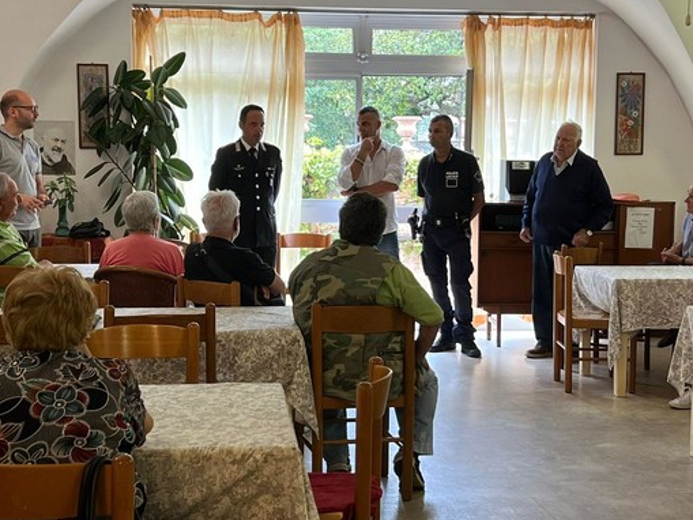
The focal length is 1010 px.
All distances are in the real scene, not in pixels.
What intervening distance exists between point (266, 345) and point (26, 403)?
6.19ft

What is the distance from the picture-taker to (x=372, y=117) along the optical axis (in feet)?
23.1

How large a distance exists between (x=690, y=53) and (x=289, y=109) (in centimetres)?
320

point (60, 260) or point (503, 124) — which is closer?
point (60, 260)

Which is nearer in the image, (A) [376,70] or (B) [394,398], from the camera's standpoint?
(B) [394,398]

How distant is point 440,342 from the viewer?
7419 mm

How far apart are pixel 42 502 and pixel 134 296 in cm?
272

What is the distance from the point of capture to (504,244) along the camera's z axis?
807 centimetres

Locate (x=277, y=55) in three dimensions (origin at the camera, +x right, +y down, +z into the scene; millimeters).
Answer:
(-574, -1694, 8372)

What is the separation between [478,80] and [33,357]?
22.5ft

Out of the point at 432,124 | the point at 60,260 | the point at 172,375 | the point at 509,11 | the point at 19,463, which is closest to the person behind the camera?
the point at 19,463

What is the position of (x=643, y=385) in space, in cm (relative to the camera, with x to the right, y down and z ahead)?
(186, 79, 638)

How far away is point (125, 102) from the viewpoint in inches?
304

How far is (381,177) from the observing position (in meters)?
7.21

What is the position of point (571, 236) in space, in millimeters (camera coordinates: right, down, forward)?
(1561, -166, 7049)

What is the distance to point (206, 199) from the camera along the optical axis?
4458mm

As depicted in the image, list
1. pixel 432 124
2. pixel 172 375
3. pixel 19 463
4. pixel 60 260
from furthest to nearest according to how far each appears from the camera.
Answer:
pixel 432 124, pixel 60 260, pixel 172 375, pixel 19 463

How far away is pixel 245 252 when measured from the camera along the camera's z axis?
4456 mm

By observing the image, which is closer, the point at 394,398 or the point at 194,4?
the point at 394,398

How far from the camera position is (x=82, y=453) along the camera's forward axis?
2058 mm

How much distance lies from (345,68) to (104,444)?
6864mm

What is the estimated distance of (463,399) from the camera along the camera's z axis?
19.6ft

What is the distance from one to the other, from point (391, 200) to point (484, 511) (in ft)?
11.7
